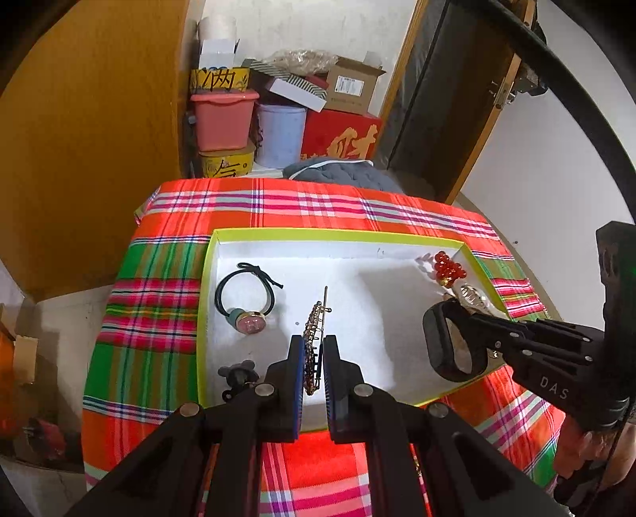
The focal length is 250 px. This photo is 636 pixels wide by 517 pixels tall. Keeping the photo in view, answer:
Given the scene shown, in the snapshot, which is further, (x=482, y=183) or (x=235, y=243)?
(x=482, y=183)

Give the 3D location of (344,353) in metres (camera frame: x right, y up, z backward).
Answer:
(0.022, -0.056, -0.174)

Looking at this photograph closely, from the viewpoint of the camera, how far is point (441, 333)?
0.145 meters

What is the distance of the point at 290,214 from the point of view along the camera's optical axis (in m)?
0.271

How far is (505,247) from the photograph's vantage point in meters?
0.359

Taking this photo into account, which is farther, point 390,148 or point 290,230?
point 390,148

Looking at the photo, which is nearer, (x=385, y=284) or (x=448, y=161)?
(x=385, y=284)

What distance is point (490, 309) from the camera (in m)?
0.193

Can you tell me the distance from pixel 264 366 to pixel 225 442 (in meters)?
0.103

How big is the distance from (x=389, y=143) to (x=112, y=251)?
5.842ft

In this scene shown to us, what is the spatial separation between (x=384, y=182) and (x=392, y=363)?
81.1cm

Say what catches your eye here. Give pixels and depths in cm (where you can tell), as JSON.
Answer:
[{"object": "door", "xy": [450, 99], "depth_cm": 129.8}, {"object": "small black clip", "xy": [238, 376], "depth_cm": 13.0}, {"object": "gold beaded hair pin", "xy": [315, 329], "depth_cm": 12.7}, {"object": "wooden cabinet", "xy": [91, 140]}, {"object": "red bead bracelet", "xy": [450, 268]}, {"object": "red box", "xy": [342, 135], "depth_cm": 96.0}]

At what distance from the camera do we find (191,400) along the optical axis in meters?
0.128

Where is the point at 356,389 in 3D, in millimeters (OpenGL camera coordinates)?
(14, -39, -79)

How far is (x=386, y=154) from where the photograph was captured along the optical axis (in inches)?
63.92

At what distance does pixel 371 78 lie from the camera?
77.1 cm

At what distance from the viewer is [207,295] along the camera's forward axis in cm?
15.3

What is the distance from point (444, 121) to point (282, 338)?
2.120 metres
